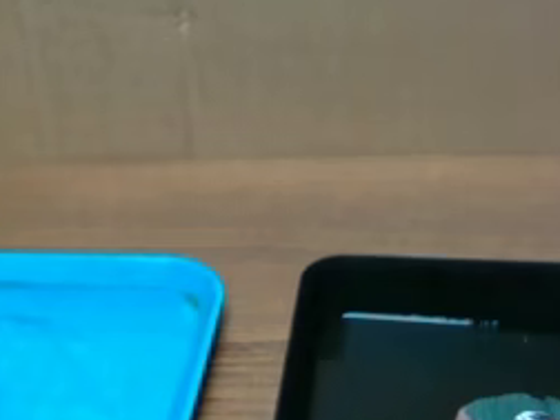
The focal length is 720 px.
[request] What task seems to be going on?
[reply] The robot seems to be moving items between two trays, though no gripper is in view.
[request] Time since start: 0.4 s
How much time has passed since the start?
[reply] 0.4 seconds have passed since the start.
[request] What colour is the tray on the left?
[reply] Bright blue
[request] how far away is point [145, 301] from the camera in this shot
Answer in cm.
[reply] 45.2
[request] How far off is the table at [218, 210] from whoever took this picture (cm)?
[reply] 56.4
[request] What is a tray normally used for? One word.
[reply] Holding
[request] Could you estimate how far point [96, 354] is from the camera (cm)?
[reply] 40.4
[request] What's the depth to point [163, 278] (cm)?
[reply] 46.2
